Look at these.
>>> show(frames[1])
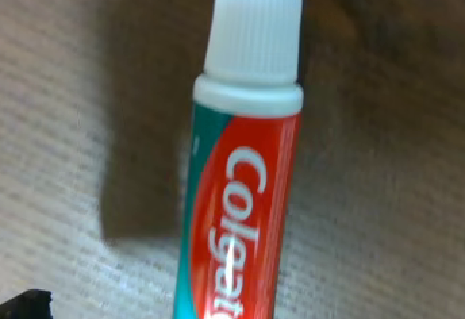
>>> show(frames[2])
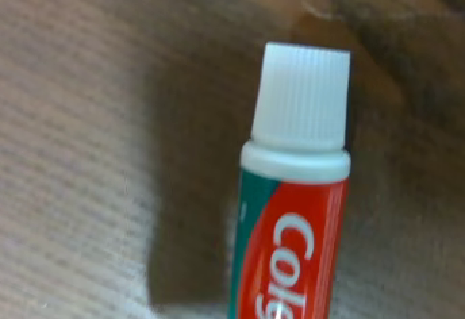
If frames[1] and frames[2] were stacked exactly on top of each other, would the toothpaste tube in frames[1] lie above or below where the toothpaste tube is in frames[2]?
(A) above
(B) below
A
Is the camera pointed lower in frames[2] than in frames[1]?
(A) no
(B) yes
A
